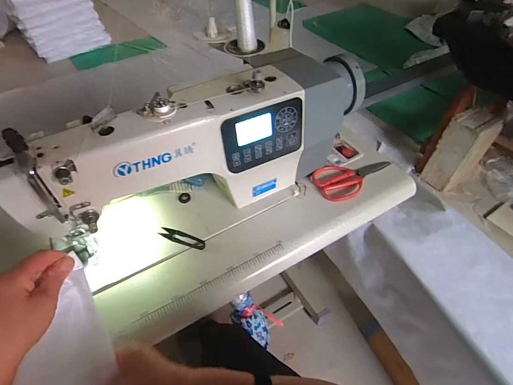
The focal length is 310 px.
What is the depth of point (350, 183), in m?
0.67
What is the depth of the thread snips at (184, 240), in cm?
57.6
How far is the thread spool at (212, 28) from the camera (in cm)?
92.9
